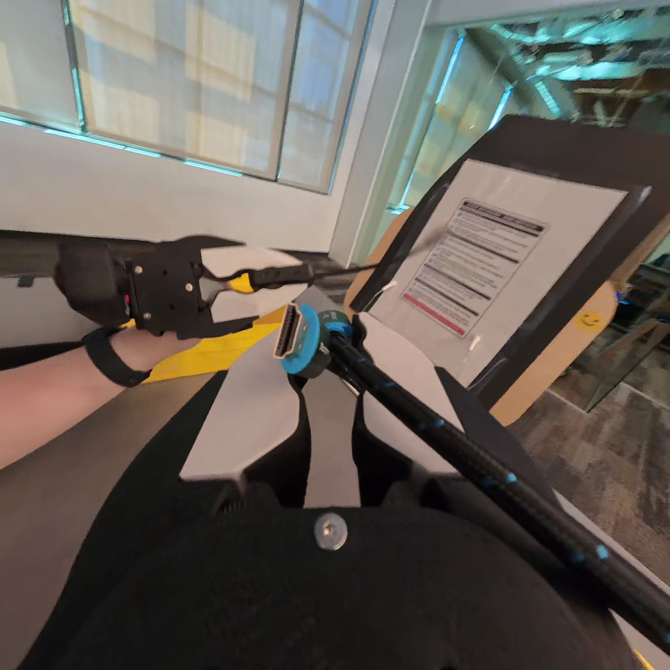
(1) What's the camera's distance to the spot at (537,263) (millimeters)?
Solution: 356mm.
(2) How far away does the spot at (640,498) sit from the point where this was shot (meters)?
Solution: 1.574m.
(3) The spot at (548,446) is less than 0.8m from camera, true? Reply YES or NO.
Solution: NO.
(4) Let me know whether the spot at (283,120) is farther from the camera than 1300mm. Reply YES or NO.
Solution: YES.
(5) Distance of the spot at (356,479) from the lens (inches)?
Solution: 15.7in.
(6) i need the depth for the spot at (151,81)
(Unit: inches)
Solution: 81.6in.
